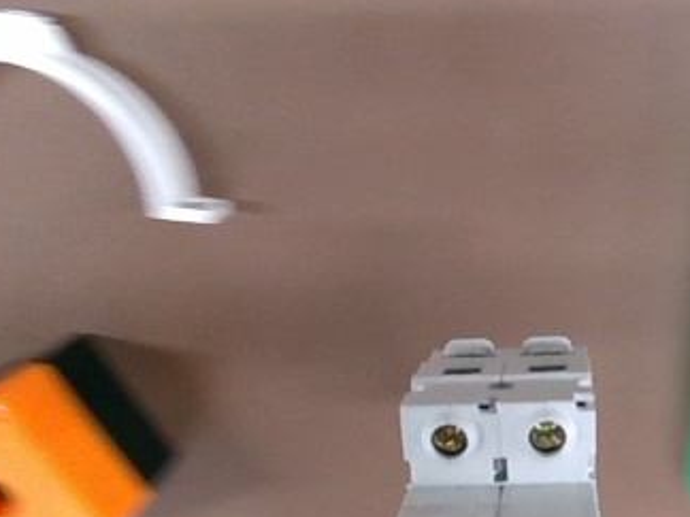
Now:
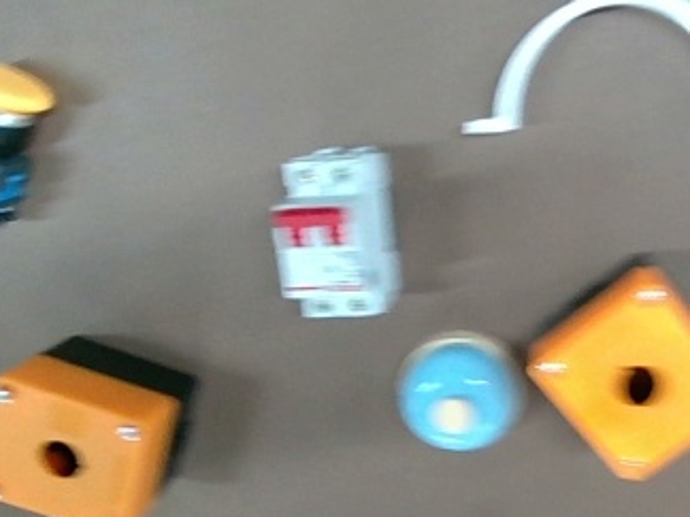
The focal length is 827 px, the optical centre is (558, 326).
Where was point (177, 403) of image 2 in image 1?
out of view
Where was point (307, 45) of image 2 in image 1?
out of view
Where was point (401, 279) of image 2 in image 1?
out of view
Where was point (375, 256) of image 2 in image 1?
out of view
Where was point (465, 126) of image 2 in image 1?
out of view
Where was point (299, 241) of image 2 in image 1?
out of view
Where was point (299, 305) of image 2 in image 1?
out of view
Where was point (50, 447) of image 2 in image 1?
out of view
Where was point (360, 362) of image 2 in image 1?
out of view
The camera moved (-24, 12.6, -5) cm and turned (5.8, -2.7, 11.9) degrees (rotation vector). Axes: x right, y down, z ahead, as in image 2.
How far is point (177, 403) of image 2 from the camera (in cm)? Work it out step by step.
Match in image 1: out of view, so can't triangulate
Depth ≈ 45.3 cm
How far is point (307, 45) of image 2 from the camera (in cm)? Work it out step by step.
Match in image 1: out of view, so can't triangulate
Depth ≈ 40.9 cm
